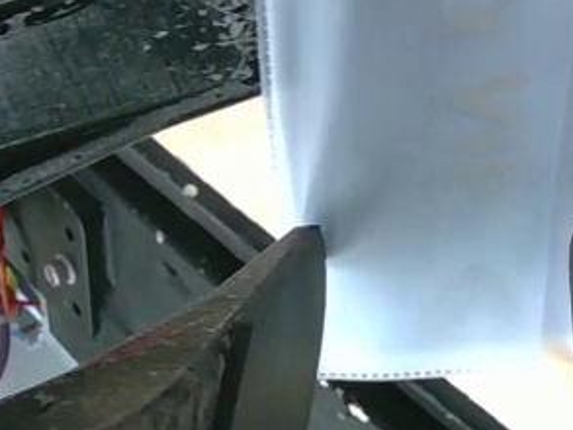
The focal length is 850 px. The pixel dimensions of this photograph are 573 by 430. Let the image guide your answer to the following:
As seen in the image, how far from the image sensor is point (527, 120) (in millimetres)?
134

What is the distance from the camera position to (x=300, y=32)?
127 mm

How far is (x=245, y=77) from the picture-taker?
0.449 ft

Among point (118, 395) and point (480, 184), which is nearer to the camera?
point (118, 395)

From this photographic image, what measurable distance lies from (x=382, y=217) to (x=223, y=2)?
0.044 metres

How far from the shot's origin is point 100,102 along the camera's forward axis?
13.9cm

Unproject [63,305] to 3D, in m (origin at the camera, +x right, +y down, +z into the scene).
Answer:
(-0.091, 0.037, 0.392)

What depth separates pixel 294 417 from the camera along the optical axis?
129 mm

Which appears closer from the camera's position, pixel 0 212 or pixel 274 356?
pixel 274 356

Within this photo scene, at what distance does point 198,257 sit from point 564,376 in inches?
5.84

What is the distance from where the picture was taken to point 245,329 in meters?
0.101

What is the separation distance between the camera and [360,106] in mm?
133

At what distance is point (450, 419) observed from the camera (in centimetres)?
23.4

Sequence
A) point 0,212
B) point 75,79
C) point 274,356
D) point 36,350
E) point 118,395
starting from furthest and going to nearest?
point 36,350 > point 0,212 > point 75,79 > point 274,356 > point 118,395

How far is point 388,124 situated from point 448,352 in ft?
0.164

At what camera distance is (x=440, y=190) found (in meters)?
0.141

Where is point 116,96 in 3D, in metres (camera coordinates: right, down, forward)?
(-0.026, -0.019, 0.138)

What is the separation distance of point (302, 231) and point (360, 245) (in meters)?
0.012

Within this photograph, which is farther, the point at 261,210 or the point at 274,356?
the point at 261,210

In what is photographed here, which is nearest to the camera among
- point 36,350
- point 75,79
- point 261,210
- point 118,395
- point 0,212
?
point 118,395

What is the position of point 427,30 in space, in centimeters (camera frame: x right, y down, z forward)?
(2.1, -2.8, 12.5)

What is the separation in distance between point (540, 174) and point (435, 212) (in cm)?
1.9

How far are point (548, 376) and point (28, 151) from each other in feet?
0.392
